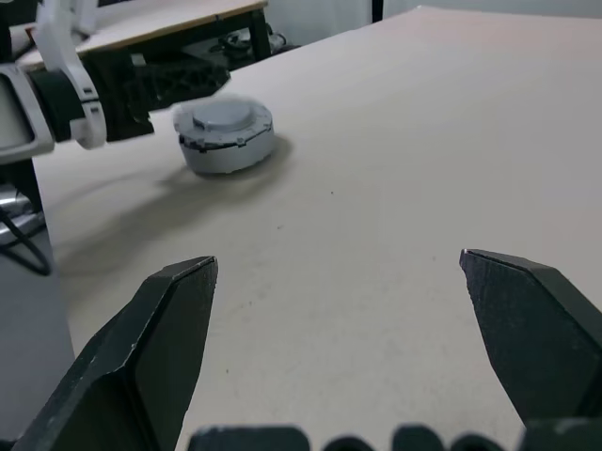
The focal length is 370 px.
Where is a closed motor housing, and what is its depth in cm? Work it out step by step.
Position in the image: (227, 136)
Edges: (180, 145), (272, 125)
Apparent span = √((272 - 180)² + (145 - 125)²) = 94 px
Real span ≈ 8.3 cm
Depth = focal length · real span / apparent span = 370 · 8.3 / 94 = 32.7 cm
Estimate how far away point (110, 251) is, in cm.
28.1
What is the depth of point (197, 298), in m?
0.088
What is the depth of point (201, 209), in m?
0.314
